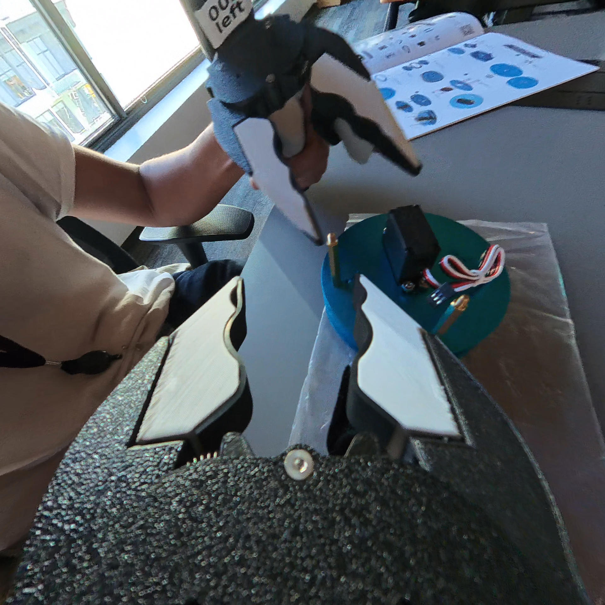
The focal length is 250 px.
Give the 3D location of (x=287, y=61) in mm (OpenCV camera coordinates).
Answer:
(-10, -160, 169)

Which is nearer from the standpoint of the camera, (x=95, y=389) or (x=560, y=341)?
(x=560, y=341)

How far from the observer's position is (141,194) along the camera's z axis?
387 millimetres

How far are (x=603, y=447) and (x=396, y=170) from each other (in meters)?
0.291

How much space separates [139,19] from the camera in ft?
5.404

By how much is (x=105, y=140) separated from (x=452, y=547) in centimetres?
212.4

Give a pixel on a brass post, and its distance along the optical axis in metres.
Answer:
(332, 258), 0.168 metres

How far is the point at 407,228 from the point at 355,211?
13.7 centimetres

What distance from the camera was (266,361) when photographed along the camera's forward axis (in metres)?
0.205

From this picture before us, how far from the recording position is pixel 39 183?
293 millimetres

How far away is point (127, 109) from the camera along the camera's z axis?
1.612 meters

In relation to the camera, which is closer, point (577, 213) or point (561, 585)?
point (561, 585)

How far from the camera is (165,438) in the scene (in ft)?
0.198

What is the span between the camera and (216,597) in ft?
0.121

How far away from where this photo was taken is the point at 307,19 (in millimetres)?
3191

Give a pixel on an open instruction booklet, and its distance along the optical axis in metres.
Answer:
(475,75), 0.375 metres

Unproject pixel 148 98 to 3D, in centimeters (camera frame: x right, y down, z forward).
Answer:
(-103.2, -136.6, 170.2)

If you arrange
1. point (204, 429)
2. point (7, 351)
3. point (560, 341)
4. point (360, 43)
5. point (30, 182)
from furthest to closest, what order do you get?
1. point (360, 43)
2. point (30, 182)
3. point (7, 351)
4. point (560, 341)
5. point (204, 429)

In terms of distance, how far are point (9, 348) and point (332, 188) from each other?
377mm
